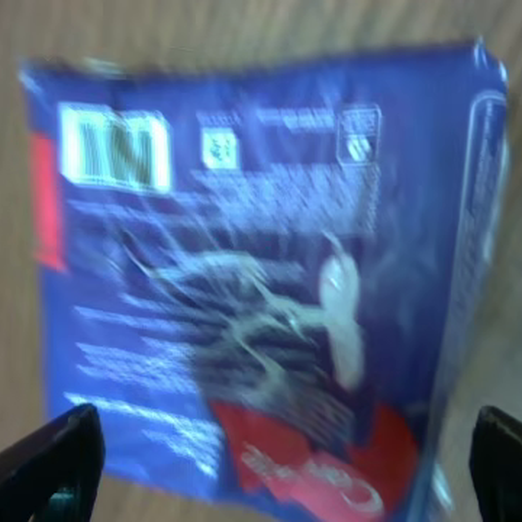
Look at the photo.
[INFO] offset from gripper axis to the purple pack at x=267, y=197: 0.4 cm left, 3.8 cm up
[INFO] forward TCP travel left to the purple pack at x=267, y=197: 3.4 cm
